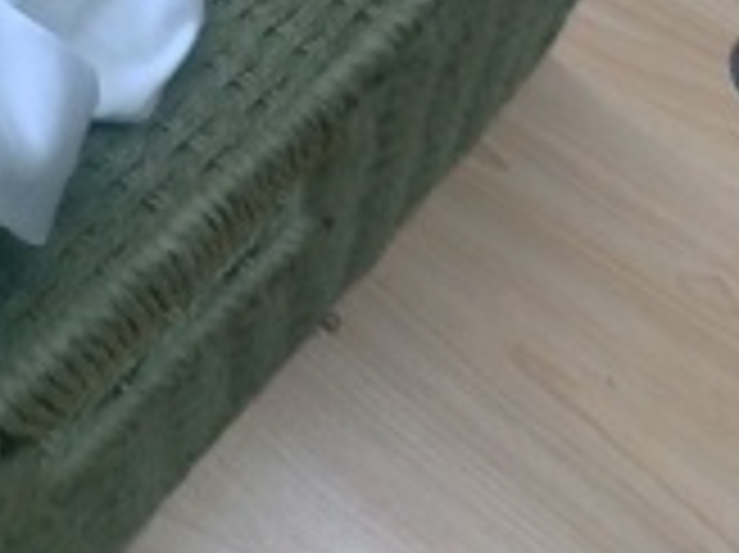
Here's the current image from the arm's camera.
the surface at (201, 346) distance from lens (metres): 0.204
the surface at (11, 129) depth estimate (metres): 0.222
lens-to-surface at (587, 120) distance (metres): 0.337
line length the surface at (587, 120) to the surface at (333, 546) (metres): 0.166
the surface at (514, 111) distance from the surface at (11, 129) (metres): 0.174
distance camera to the surface at (310, 405) (metres): 0.275
the surface at (514, 111) z-depth (metres): 0.334
nearer to lens (the surface at (306, 43) / the surface at (333, 546)): surface at (333, 546)
